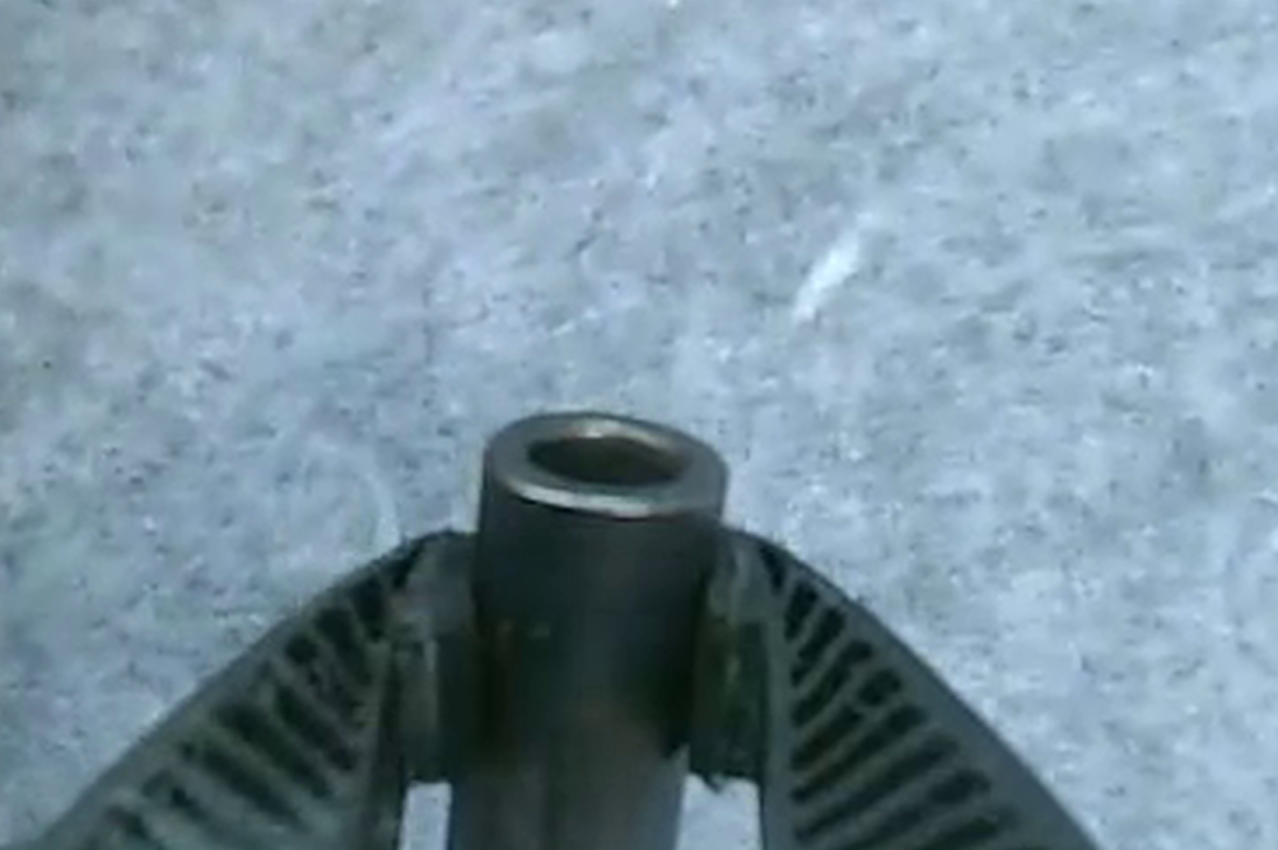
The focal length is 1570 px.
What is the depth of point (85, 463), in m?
0.177
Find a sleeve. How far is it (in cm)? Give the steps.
Position in the image: (572, 753)
Opposite edges: (473, 657), (695, 684)
Apparent span = sqrt((695 - 473)**2 + (684 - 657)**2) = 224 px
Physical span ~ 1.7 cm
Depth = focal length * physical span / apparent span = 1570 * 1.7 / 224 = 11.9 cm
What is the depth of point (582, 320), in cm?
17.2
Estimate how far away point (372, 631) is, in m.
0.114
